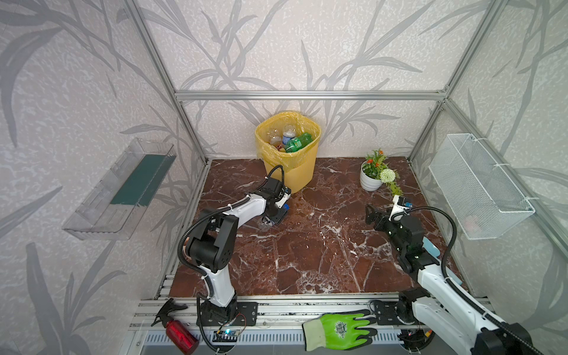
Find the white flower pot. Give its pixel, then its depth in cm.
(370, 184), 102.9 cm
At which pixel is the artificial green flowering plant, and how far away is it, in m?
(376, 167), 0.991 m
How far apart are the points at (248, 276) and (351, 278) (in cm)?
39.6
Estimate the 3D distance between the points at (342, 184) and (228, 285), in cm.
70.9
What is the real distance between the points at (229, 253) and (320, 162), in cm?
80.6
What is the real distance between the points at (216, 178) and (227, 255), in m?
0.711
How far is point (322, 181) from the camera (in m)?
1.130
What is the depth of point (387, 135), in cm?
116.7
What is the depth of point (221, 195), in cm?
108.0
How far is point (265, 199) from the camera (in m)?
0.689
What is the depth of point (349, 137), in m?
1.170
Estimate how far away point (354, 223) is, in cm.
97.9
